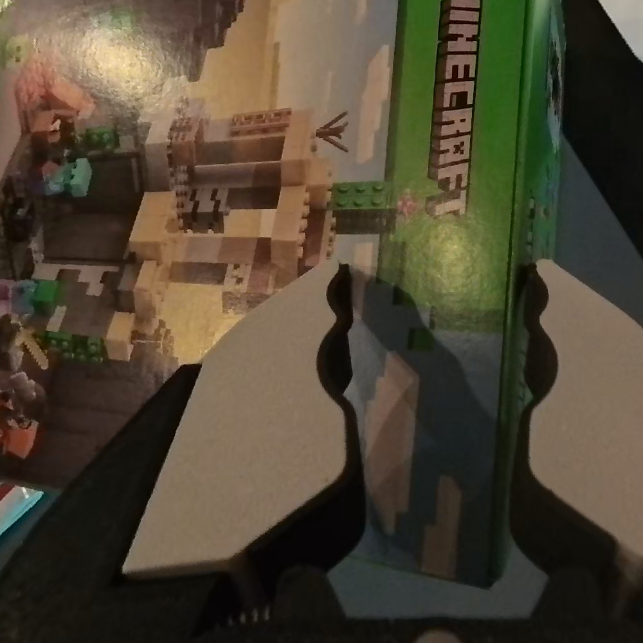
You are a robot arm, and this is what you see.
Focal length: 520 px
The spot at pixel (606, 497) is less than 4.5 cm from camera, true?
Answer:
No.
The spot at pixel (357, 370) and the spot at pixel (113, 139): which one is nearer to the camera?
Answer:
The spot at pixel (357, 370).
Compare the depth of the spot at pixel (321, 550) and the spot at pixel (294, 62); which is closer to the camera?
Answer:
The spot at pixel (321, 550).
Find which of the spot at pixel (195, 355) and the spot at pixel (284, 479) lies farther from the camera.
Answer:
The spot at pixel (195, 355).
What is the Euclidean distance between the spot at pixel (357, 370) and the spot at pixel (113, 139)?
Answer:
Approximately 12.0 cm.
